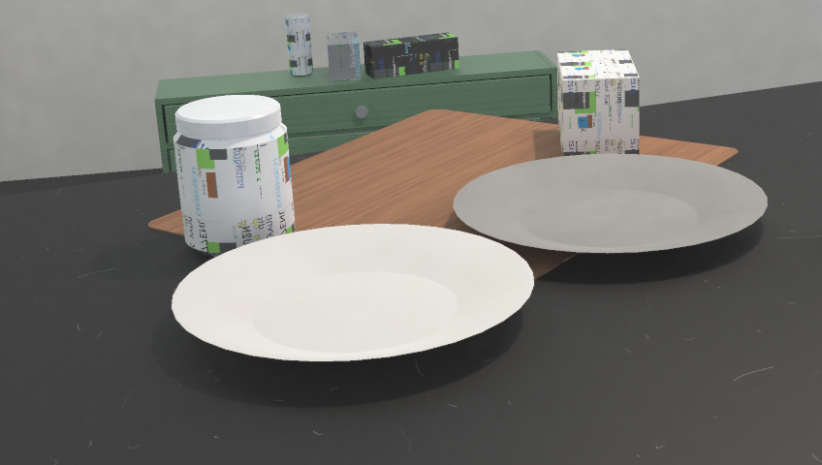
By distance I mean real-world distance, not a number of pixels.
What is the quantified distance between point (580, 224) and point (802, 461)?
0.36 meters

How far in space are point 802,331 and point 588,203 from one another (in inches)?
10.50

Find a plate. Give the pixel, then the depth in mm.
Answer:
[352,293], 919 mm

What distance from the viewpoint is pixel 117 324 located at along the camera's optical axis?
0.90 metres

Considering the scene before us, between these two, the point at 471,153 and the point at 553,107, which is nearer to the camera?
the point at 471,153

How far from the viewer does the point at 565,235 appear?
1002 mm

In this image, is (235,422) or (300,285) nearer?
(235,422)

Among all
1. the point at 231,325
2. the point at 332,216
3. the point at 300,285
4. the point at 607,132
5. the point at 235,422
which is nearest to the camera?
the point at 235,422

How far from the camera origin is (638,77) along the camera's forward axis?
3.793ft

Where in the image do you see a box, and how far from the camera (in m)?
(598, 103), 1.165 m

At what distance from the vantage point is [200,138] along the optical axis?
3.206ft

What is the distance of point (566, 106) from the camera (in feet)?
3.83

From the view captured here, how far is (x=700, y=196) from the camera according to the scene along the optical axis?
1.06 metres

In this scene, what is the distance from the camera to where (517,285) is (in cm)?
87.8

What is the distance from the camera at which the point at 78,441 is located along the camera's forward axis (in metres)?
0.75

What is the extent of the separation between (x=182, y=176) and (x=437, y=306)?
232 mm

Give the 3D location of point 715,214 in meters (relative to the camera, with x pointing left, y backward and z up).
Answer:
(-0.227, -1.015, 0.013)

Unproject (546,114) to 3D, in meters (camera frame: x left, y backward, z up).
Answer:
(-0.298, -3.006, 0.260)

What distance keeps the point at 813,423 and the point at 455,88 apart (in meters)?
2.27
